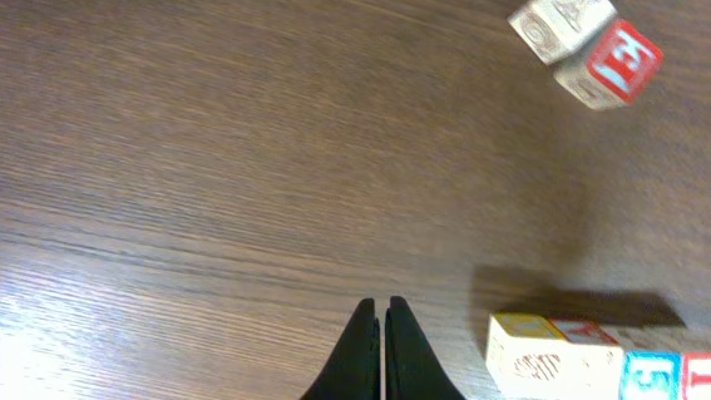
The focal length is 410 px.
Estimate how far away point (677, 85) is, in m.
0.23
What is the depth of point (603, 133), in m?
0.23
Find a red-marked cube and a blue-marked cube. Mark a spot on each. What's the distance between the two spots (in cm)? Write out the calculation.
Red-marked cube: pixel (709, 368), depth ≈ 20.8 cm
Blue-marked cube: pixel (651, 379), depth ≈ 20.6 cm
Offset across the image ≈ 3.1 cm
Depth offset = 20.8 − 20.6 = 0.2 cm
Straight-line distance = √(offset across the image² + depth offset²) = √(3.1² + 0.2²) = 3.1 cm
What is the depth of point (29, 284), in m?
0.21
